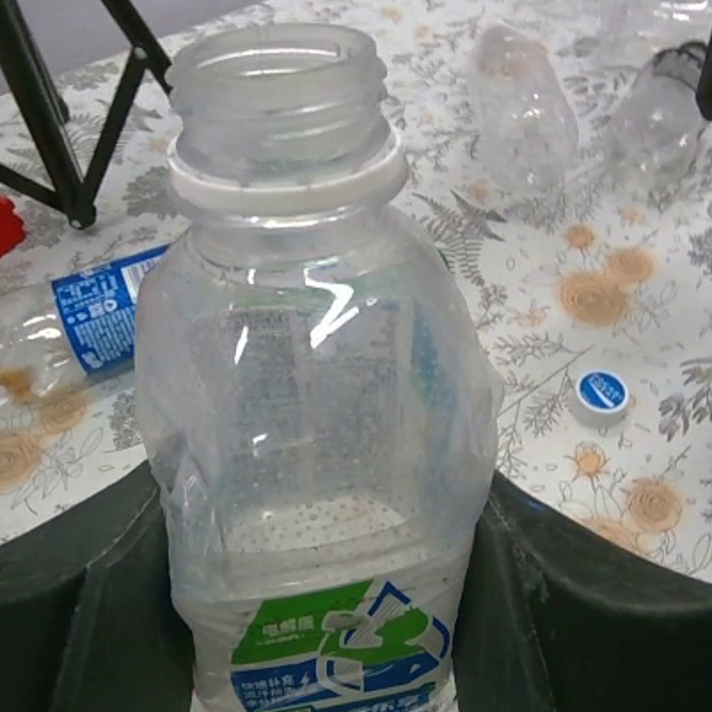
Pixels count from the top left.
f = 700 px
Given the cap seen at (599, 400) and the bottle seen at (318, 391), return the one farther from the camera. the cap
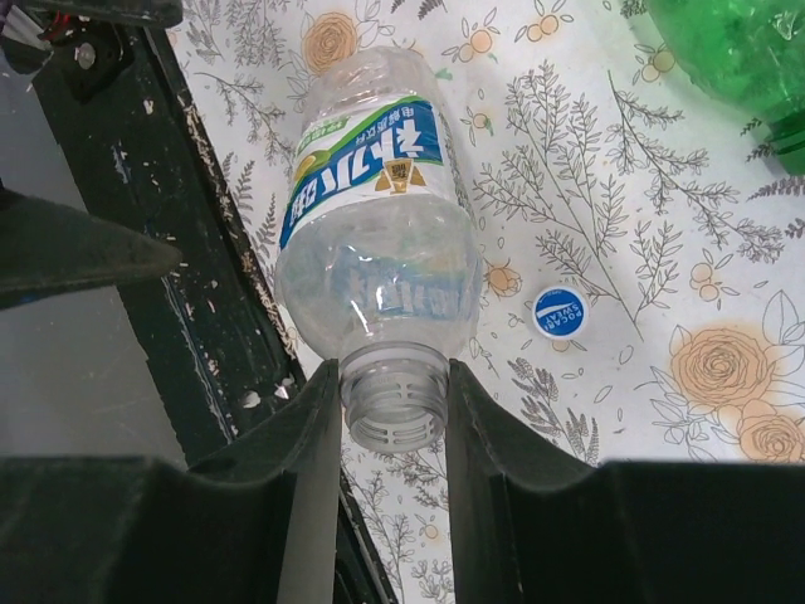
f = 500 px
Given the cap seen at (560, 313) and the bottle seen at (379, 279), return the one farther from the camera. the cap
